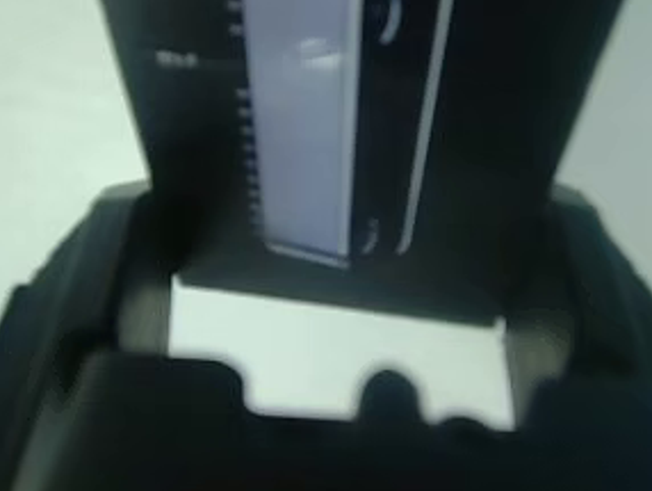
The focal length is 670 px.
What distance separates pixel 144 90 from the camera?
8.8 centimetres

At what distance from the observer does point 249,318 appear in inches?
9.96

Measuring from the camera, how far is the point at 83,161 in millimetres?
222

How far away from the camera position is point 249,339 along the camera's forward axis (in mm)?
258

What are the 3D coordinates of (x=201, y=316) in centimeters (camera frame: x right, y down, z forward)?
(-4.7, 2.7, 25.5)

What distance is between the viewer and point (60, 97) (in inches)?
8.32

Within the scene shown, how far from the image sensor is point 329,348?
0.254 m

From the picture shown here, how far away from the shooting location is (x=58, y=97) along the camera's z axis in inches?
8.33

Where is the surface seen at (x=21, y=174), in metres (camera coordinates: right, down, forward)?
(-0.102, -0.024, 0.228)

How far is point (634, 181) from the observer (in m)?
0.202

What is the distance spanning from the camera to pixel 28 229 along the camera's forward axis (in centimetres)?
24.0

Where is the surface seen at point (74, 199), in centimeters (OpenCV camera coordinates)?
(-8.6, -1.6, 23.0)
